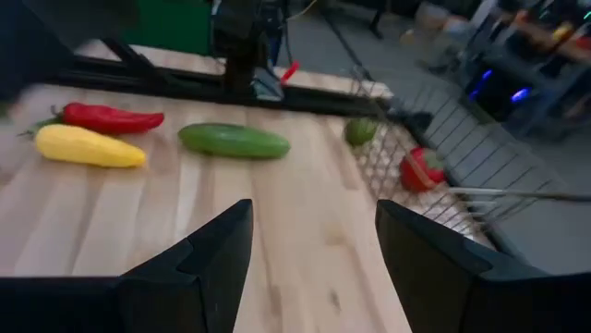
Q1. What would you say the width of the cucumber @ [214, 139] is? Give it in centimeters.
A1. About 4.6 cm

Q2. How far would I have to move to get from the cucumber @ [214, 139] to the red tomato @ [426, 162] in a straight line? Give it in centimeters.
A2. About 32.2 cm

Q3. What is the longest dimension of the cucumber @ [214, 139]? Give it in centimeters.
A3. About 16.3 cm

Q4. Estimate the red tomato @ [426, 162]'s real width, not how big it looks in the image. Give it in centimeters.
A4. About 6.7 cm

